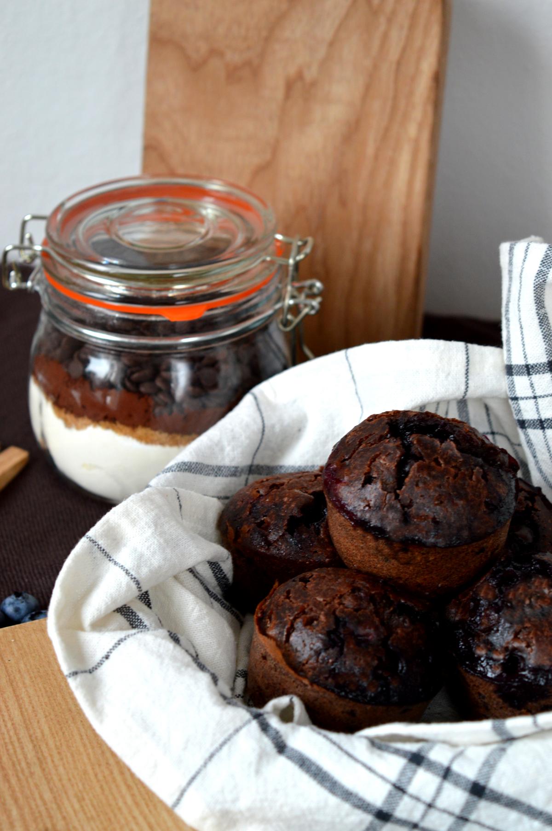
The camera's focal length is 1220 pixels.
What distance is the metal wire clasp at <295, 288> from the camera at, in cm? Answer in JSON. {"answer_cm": 59.9}
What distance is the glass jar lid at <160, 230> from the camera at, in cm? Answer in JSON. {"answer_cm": 55.2}
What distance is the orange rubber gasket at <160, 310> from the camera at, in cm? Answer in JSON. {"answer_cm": 50.6}
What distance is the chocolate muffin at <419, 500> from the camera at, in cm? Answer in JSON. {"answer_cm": 41.1}
